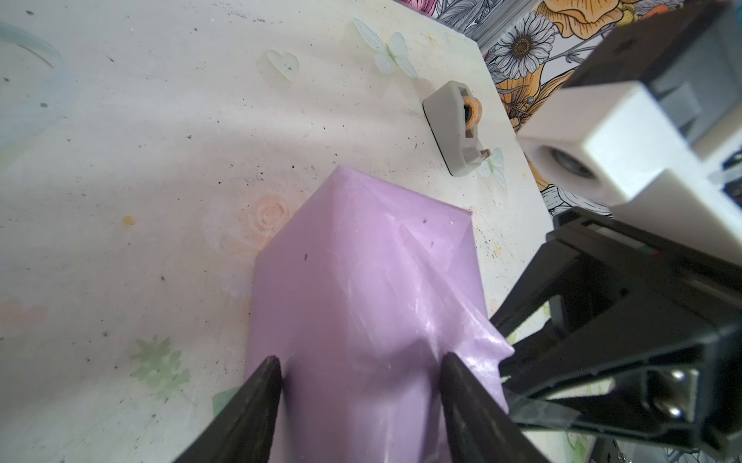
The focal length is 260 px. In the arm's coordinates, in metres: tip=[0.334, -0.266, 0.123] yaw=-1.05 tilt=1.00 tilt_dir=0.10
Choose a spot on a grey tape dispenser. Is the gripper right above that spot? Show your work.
Grey tape dispenser: pixel (453, 128)
Going straight down, the gripper lands at: (359, 373)
Gap right in the image: about 0.204 m
Gap up in the image: about 0.266 m
Image right, in the arm's axes = (cos(yaw), sin(yaw)) = (cos(-1.05), sin(-1.05)) = (0.498, -0.867)
Image up, in the arm's axes = (-sin(yaw), cos(yaw)) = (0.867, 0.498)
Move = gap right * image right + gap up * image up = 0.204 * (0.498, -0.867) + 0.266 * (0.867, 0.498) = (0.332, -0.044) m
New position = tip + move = (0.334, -0.266) + (0.332, -0.044) = (0.666, -0.310) m
Length of the move = sqrt(0.332^2 + (-0.044)^2) = 0.335 m
Lined up (within 0.02 m)? 0.335 >= 0.02, so no
